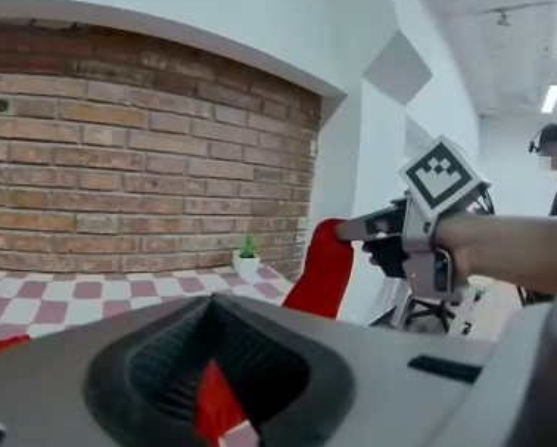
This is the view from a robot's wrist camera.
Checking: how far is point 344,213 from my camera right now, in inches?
33.5 in
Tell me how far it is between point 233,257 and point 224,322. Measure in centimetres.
64.3 cm
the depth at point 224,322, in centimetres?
9.9 cm
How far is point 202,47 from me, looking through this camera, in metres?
0.465 m
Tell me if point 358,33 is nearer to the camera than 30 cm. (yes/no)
No
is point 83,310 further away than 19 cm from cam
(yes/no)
Yes
